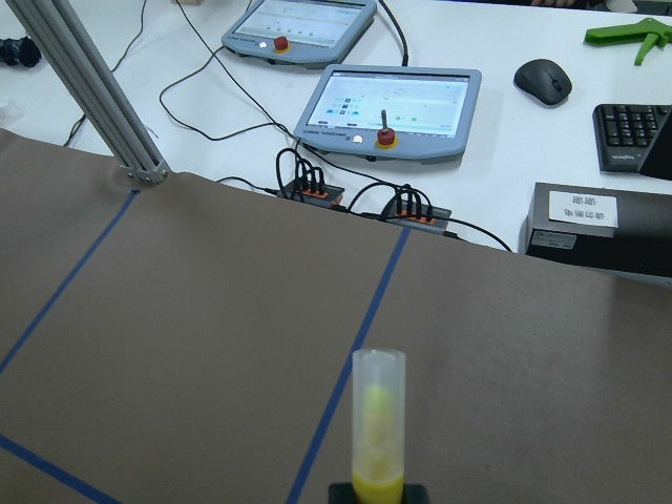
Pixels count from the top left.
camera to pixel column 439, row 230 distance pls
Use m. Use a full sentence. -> The distance between the lens and pixel column 439, row 230 is 0.672 m.
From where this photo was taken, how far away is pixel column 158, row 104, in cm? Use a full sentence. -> The z-distance from the camera to pixel column 158, row 104 is 102.6 cm.
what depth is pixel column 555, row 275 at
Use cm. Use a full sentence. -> The z-distance from the camera to pixel column 555, row 275 is 53.3 cm.
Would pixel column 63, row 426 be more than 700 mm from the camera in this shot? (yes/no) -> No.
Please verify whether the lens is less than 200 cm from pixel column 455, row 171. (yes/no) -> Yes.
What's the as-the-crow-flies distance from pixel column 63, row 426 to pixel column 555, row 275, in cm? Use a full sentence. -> Between pixel column 63, row 426 and pixel column 555, row 275, the distance is 56.3 cm.
